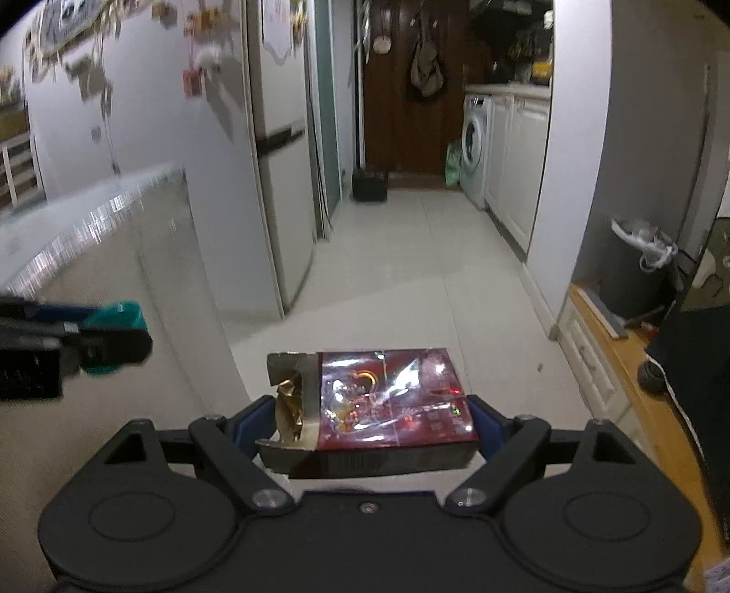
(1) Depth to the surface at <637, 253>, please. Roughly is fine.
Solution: Its depth is about 30 inches.
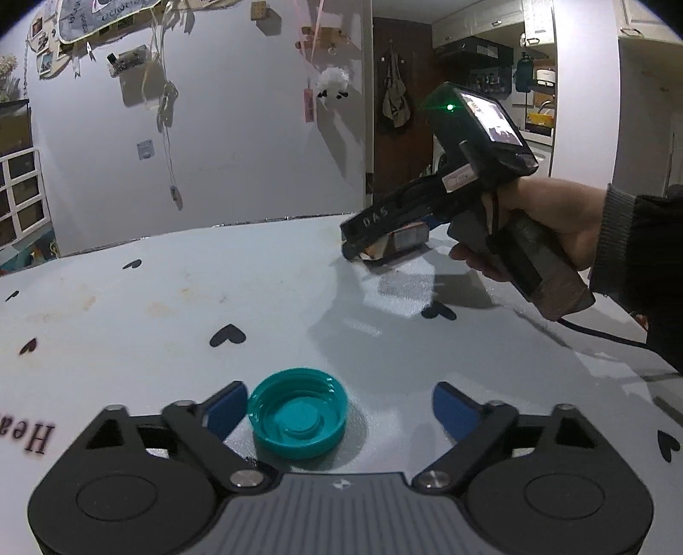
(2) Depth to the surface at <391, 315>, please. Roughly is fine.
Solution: Its depth is about 10 inches.
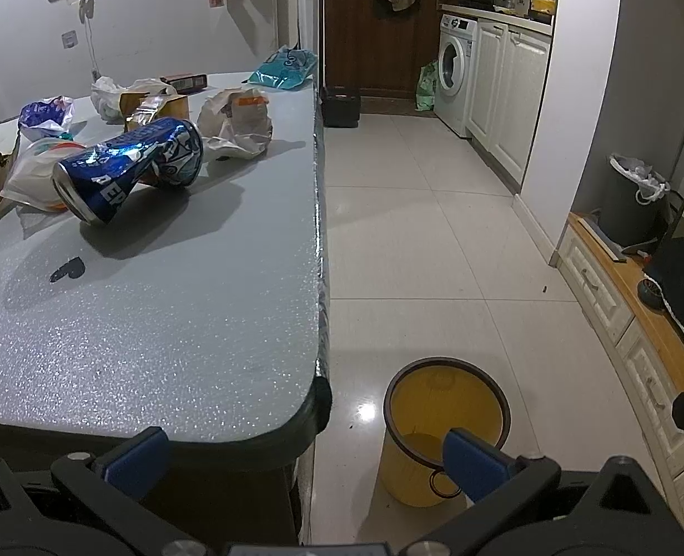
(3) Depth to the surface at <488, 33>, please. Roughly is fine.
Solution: Its depth is about 78 inches.
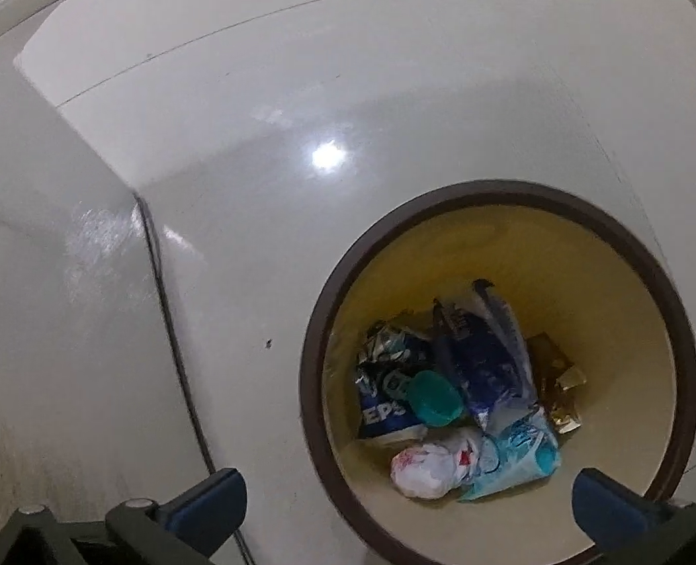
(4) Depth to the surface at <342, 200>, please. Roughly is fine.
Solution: Its depth is about 23 inches.
